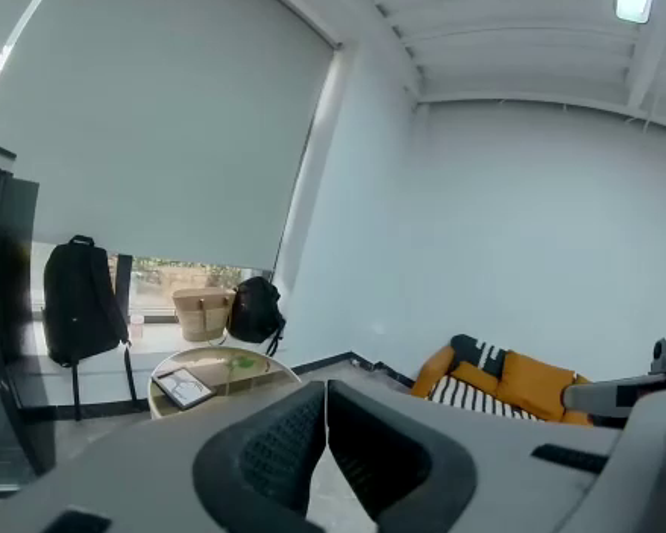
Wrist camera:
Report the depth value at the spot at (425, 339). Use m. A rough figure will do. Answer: 2.12
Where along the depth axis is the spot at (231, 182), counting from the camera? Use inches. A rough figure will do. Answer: 52
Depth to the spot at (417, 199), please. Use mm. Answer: 2293
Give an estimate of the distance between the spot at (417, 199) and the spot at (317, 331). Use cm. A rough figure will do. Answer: 166
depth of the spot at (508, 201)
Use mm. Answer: 1761
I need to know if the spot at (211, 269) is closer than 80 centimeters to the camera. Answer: No
